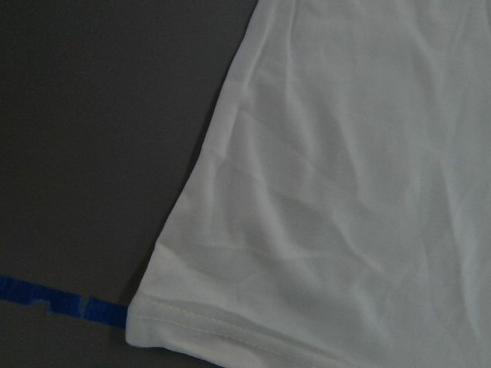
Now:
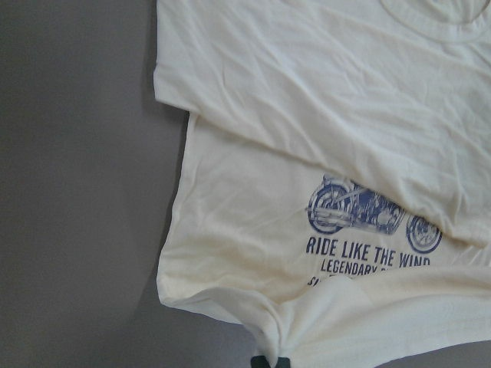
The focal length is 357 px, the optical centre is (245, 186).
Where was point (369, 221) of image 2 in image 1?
out of view
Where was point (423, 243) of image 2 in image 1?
out of view
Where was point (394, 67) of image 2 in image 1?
out of view
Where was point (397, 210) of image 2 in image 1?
out of view
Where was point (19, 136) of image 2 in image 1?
out of view
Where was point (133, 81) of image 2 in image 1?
out of view
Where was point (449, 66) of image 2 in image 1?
out of view
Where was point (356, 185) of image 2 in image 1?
out of view
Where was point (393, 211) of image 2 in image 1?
out of view
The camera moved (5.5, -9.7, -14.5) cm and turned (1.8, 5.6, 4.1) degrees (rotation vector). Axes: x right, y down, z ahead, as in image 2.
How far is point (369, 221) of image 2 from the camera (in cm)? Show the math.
Match in image 1: out of view, so can't triangulate
Depth by eye: about 36.4 cm
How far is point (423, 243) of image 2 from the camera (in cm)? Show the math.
Match in image 1: out of view, so can't triangulate
Depth by eye: about 39.0 cm
